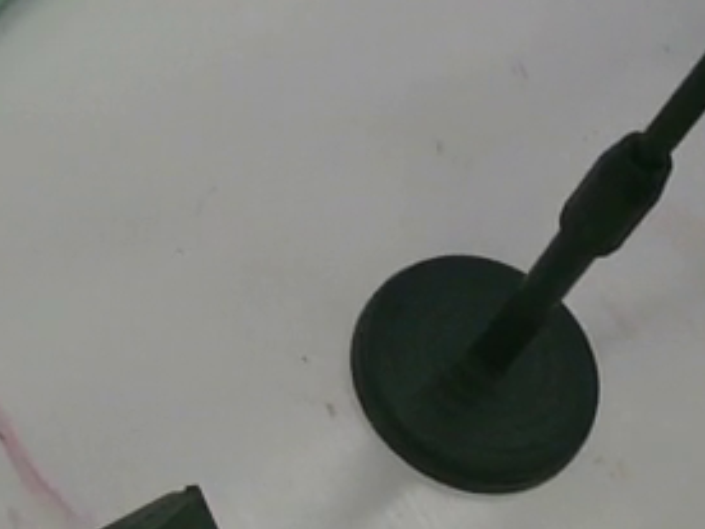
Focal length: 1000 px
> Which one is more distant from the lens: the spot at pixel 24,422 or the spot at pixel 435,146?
The spot at pixel 435,146
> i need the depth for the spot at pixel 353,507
About 38.1 cm
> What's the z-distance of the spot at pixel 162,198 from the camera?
About 43.8 cm
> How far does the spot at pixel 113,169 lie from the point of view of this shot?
About 44.0 cm
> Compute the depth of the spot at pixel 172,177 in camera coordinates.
About 44.6 cm
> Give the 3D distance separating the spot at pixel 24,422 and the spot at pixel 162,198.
About 11.4 cm
